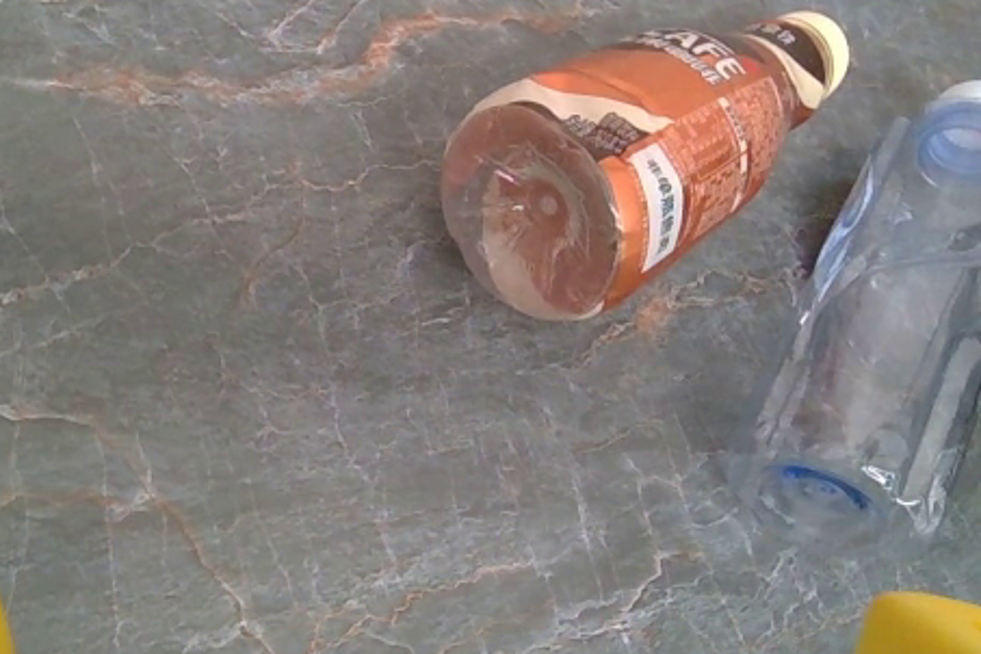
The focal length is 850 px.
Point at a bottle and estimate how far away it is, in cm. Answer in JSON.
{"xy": [592, 167], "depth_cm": 18.3}
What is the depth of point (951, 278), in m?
0.247
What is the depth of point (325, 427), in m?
0.210
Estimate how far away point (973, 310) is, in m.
0.243
